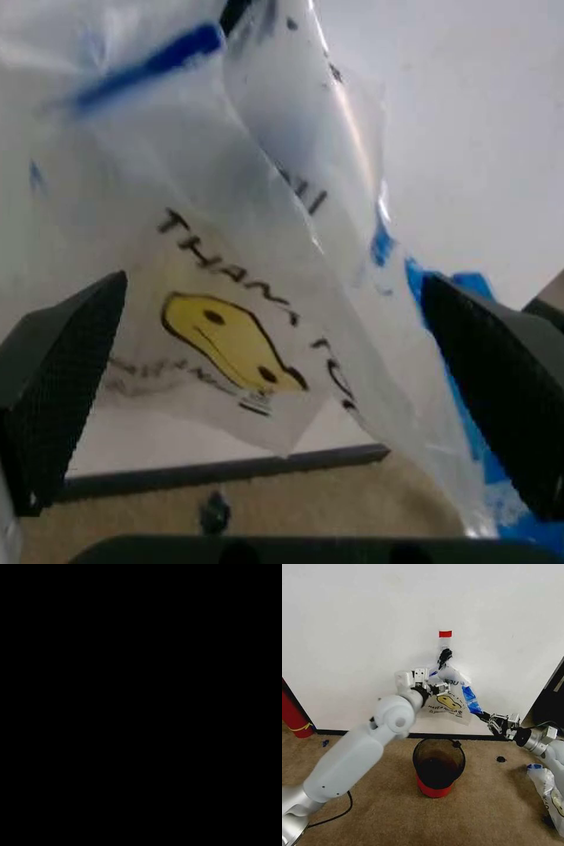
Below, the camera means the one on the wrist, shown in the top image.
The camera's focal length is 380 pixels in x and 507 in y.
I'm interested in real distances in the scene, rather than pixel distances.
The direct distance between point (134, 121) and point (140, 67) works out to 1 inch.
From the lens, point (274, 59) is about 9 inches away.
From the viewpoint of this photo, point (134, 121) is 9 inches away.
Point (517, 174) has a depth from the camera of 16 inches.
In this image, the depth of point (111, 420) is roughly 18 inches.
